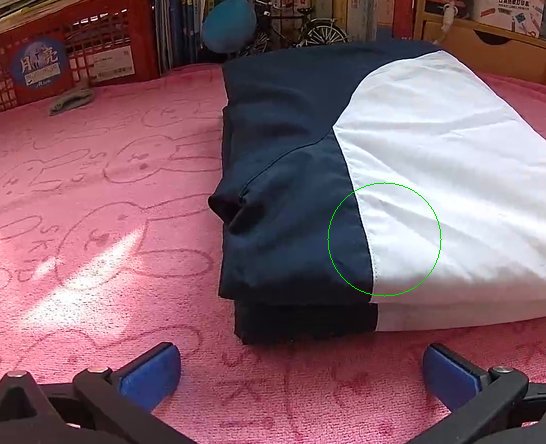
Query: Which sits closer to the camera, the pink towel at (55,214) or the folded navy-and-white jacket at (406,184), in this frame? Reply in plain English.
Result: The folded navy-and-white jacket is the nearer one.
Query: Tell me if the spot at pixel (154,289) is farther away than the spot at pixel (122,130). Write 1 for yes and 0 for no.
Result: 0
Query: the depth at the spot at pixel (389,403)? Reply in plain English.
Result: Depth: 129 millimetres.
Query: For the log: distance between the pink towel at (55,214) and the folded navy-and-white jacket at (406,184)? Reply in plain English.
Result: I'd say 229 millimetres.
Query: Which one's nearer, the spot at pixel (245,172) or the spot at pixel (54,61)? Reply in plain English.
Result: The spot at pixel (245,172), it seems.
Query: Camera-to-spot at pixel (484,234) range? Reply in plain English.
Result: Estimated at 140 millimetres.
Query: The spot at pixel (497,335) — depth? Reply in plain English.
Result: I'd say 149 millimetres.
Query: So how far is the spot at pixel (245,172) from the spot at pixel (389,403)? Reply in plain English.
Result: They're about 114 millimetres apart.
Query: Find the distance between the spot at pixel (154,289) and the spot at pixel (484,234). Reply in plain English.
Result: Around 156 millimetres.
